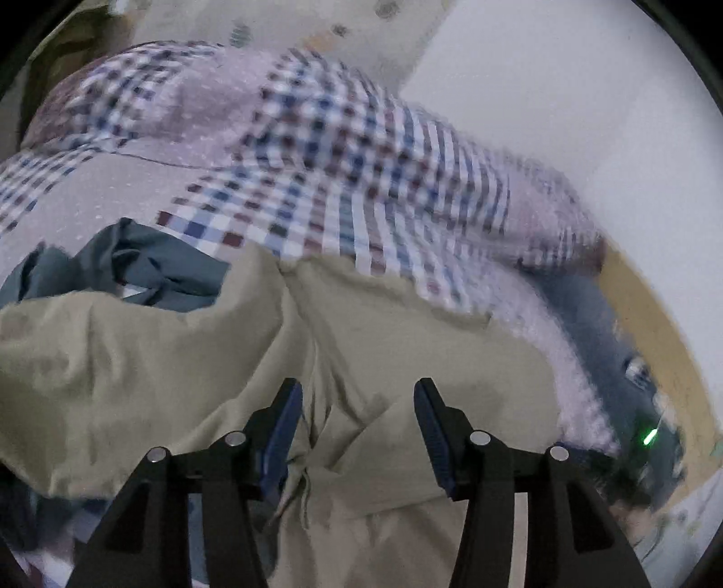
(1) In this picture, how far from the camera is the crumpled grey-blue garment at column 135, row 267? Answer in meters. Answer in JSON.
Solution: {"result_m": 0.196}
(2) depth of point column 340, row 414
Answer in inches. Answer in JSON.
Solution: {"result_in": 7.7}
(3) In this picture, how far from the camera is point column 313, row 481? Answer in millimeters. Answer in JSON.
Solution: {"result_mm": 159}
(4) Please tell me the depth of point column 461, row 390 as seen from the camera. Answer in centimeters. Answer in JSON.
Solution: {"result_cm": 30.5}
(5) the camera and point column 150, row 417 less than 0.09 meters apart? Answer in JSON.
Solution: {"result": false}
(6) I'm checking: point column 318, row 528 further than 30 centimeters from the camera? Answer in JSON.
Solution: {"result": false}
